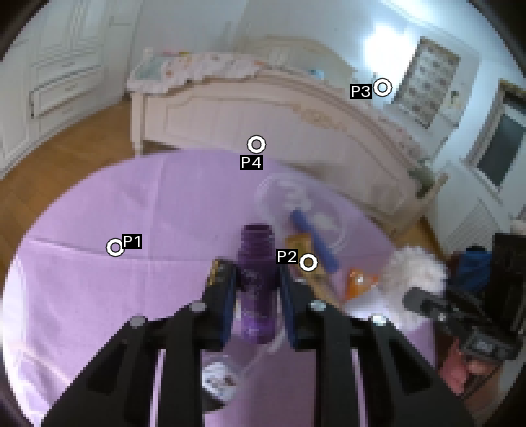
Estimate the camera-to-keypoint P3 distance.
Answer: 2.062 meters.
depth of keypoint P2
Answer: 0.218 meters.
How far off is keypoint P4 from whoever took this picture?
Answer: 1.003 meters.
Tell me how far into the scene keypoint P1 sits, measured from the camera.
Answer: 0.164 meters.
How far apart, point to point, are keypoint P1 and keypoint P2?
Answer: 0.206 meters.
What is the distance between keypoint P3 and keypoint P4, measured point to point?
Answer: 2.610 meters.
